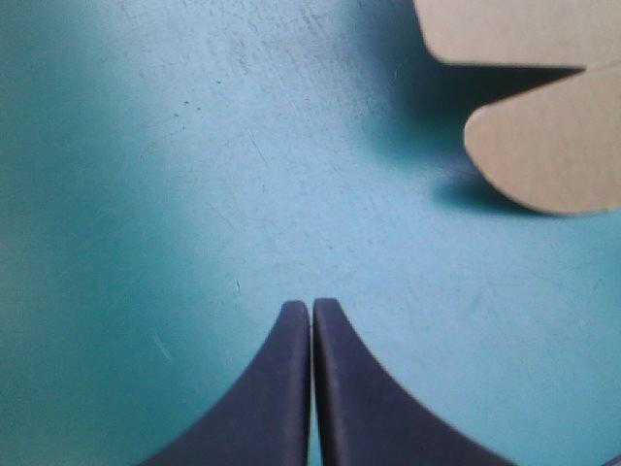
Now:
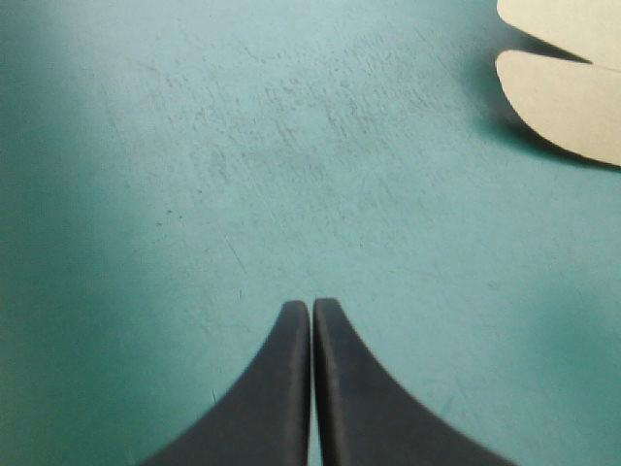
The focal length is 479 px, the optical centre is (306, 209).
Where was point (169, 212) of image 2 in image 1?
[186, 103]
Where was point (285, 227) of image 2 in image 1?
[310, 121]
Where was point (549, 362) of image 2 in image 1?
[587, 262]
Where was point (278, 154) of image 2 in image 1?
[303, 43]
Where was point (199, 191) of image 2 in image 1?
[217, 82]
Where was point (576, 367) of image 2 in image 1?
[616, 268]
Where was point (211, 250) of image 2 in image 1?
[231, 144]
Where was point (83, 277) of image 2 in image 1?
[100, 167]
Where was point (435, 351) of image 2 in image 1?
[466, 249]
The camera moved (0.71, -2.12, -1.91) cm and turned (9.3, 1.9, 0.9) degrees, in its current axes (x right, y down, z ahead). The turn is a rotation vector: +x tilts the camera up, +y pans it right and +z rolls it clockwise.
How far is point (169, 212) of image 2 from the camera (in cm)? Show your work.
In image 1: (186, 103)
Lens distortion: small
Corrected for the turn = (186, 103) rotated by (-9.3, -1.9, -0.9) degrees = (171, 184)
Shift in y = 184 - 212 = -28 px
Pixels from centre = 184 - 209 = -25 px
Depth = (focal length * move down - pixels from centre * move ahead) / shift = (479 * (-2.12) - (-25) * (-1.91)) / (-28) = (-1015.48 - 47.75) / (-28) = -1063.23 / (-28) = 38.0 cm
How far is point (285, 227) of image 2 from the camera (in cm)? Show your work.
In image 1: (310, 121)
Lens distortion: small
Corrected for the turn = (310, 121) rotated by (-9.3, -1.9, -0.9) degrees = (293, 200)
Shift in y = 200 - 227 = -27 px
Pixels from centre = 200 - 209 = -9 px
Depth = (focal length * move down - pixels from centre * move ahead) / shift = (479 * (-2.12) - (-9) * (-1.91)) / (-27) = (-1015.48 - 17.19) / (-27) = -1032.67 / (-27) = 38.2 cm
